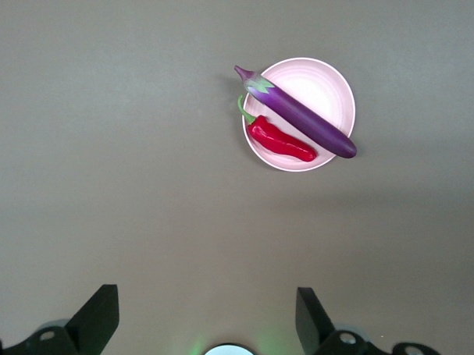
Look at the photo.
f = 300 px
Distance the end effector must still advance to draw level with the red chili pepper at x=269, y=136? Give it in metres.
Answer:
0.383 metres
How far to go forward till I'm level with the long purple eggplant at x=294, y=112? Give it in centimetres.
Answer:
35.7 centimetres
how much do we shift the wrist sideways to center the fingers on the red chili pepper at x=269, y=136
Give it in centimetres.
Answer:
8.6 centimetres right
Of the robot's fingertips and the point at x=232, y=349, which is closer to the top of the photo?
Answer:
the robot's fingertips
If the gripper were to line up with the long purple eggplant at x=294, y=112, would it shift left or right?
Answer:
right
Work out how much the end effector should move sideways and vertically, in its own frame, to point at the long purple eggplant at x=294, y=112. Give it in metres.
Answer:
0.124 metres right, 0.162 metres up
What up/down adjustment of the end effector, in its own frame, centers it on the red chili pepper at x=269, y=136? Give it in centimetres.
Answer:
12.4 centimetres up
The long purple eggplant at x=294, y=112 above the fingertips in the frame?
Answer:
yes
